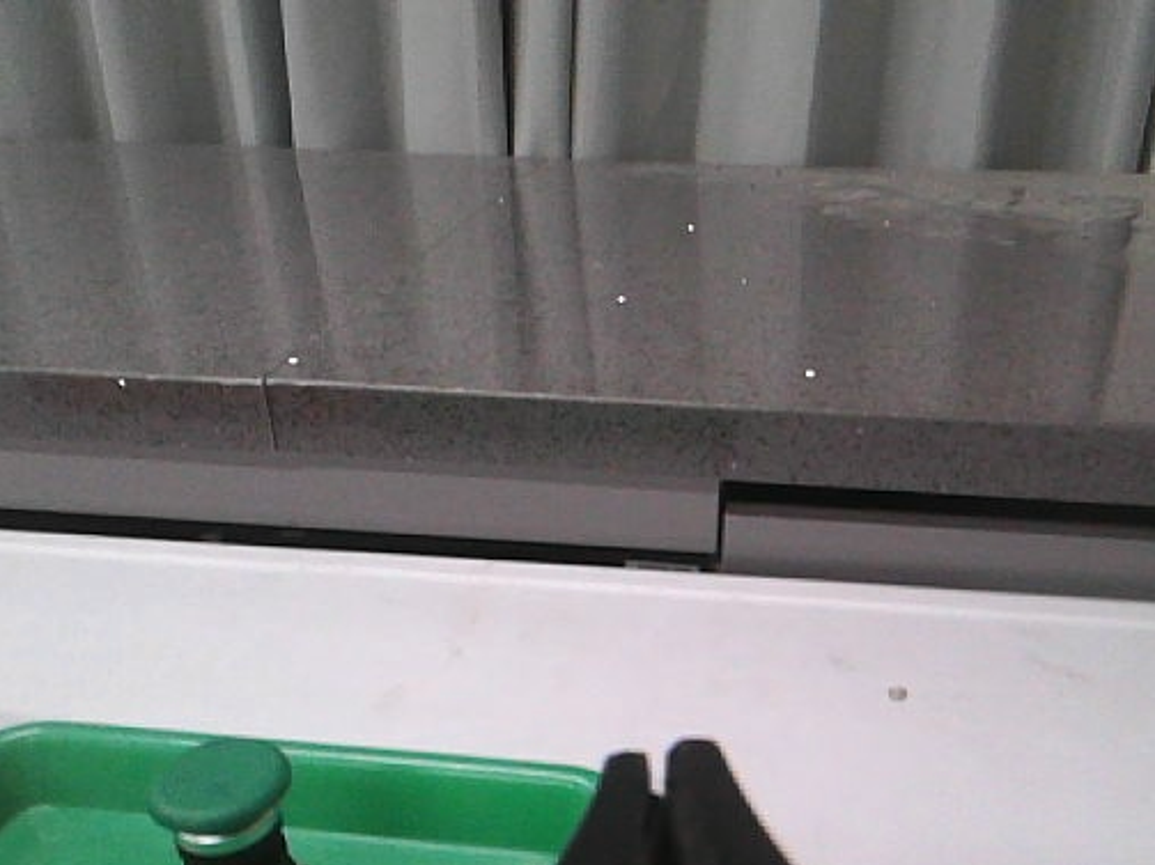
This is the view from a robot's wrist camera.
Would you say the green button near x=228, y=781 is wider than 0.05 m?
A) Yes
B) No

B)

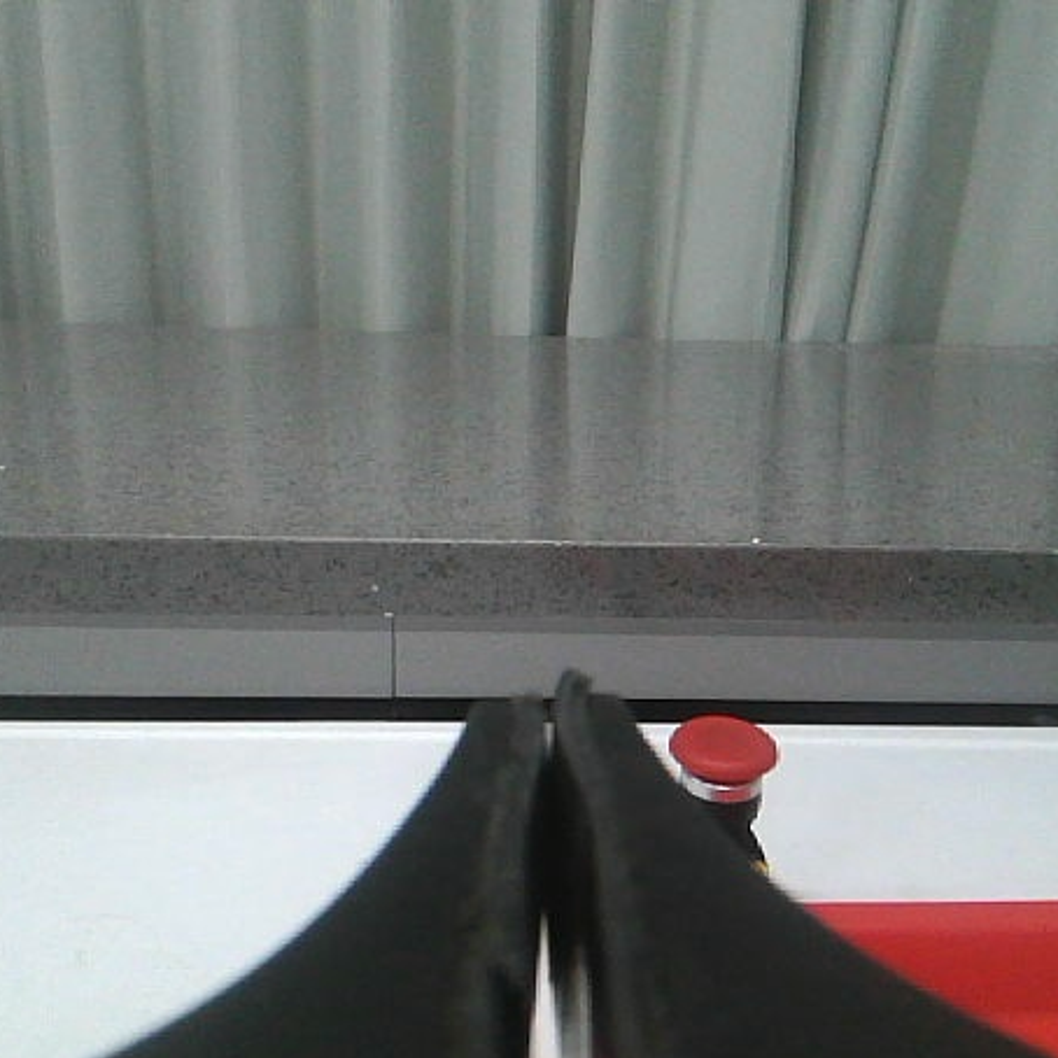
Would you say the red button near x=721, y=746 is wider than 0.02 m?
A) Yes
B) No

A)

